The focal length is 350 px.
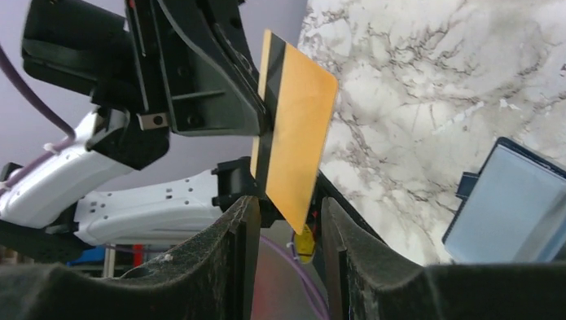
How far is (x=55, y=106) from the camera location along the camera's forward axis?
647 millimetres

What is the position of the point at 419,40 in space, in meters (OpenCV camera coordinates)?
(0.142, -0.125, 0.359)

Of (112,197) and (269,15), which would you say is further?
(269,15)

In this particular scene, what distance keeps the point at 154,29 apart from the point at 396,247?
29.7cm

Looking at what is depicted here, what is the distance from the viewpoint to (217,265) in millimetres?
81

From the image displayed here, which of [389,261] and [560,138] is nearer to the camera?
[389,261]

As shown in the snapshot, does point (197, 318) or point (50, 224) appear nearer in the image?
point (197, 318)

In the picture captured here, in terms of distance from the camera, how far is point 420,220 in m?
0.333

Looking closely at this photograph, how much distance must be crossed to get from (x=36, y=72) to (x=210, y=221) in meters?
0.269

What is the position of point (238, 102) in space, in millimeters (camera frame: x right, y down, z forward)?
(-23, -30, 182)

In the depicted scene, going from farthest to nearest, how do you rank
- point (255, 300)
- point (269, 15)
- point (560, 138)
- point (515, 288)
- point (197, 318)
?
1. point (255, 300)
2. point (269, 15)
3. point (560, 138)
4. point (197, 318)
5. point (515, 288)

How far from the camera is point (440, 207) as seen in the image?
12.25 inches

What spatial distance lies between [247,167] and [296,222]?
12.54 inches

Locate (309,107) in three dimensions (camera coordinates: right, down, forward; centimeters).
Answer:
(1.1, -2.1, 14.4)

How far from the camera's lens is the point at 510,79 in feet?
0.845

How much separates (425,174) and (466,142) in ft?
0.176

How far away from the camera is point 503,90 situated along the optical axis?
0.262 metres

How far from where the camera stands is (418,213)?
13.26 inches

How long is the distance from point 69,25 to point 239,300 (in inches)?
9.75

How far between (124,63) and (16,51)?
0.460m

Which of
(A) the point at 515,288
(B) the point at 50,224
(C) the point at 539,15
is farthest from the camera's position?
(B) the point at 50,224

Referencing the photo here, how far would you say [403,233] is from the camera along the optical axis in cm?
35.3

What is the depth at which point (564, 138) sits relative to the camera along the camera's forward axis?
0.218 m
